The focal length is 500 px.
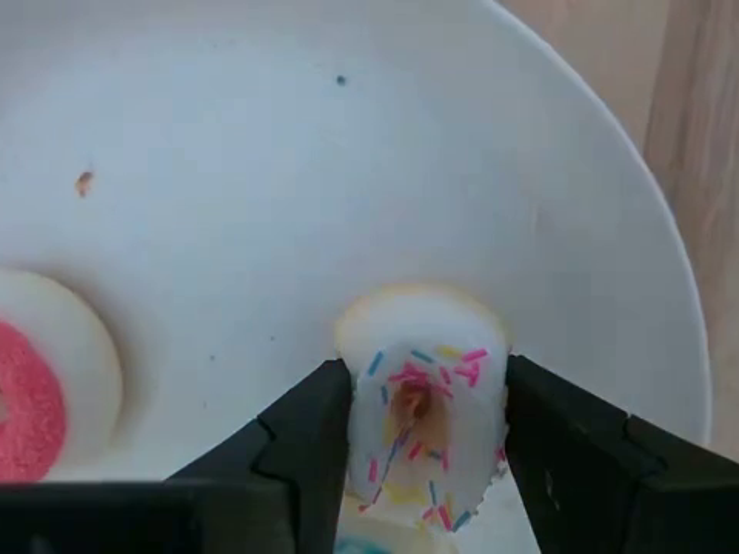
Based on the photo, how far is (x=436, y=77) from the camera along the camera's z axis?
0.10 m

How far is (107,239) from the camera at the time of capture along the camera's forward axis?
0.372 feet

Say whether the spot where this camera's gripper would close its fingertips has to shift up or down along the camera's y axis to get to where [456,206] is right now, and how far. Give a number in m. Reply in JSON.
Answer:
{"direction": "up", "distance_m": 0.035}

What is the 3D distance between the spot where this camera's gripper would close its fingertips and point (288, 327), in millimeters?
31

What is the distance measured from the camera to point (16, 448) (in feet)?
0.34

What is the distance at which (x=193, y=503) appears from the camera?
35 mm

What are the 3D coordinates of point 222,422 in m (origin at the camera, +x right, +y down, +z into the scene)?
(-0.035, 0.035, 0.118)

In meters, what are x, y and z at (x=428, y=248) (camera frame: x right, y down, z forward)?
(0.013, -0.006, 0.110)

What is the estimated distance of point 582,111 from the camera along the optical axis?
93 millimetres

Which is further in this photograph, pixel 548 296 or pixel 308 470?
pixel 548 296

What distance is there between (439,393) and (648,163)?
0.231 feet

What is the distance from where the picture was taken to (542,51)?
0.302ft

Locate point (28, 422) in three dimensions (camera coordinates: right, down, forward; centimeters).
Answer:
(-7.2, 3.1, 10.4)

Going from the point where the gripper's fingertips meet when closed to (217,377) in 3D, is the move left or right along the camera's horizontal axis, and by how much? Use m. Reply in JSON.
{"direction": "left", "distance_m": 0.047}

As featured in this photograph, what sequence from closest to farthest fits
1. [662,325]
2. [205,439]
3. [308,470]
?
1. [308,470]
2. [662,325]
3. [205,439]

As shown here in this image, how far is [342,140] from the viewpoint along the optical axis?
0.353ft

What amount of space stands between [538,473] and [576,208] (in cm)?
5.1

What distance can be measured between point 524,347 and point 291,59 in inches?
3.09

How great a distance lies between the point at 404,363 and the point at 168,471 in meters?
0.07

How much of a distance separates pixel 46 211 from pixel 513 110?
0.10 m

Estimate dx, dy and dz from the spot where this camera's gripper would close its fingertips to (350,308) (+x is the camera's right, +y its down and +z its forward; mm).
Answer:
(-15, -13, 3)

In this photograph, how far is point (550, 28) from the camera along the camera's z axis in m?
0.11

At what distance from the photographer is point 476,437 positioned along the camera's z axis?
9.8cm

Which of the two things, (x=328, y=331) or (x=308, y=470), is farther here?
(x=328, y=331)

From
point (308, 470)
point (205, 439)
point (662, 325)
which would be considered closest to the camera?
point (308, 470)

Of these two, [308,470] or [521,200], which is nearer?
[308,470]

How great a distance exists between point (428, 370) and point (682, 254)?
0.05 meters
